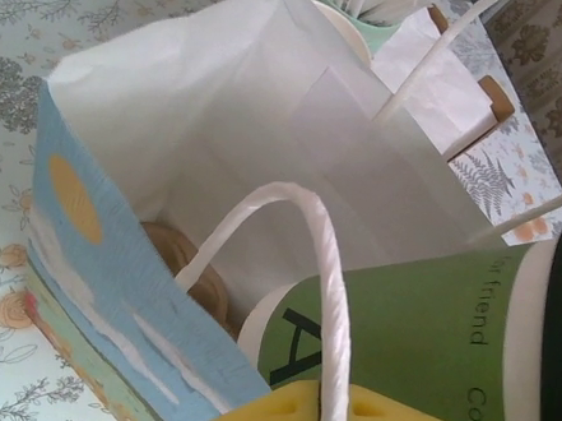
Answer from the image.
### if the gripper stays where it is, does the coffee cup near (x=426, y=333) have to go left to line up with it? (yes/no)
Yes.

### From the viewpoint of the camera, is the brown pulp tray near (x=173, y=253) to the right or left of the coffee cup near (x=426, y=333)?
left

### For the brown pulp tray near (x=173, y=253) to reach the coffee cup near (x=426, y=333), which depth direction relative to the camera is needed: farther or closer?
closer

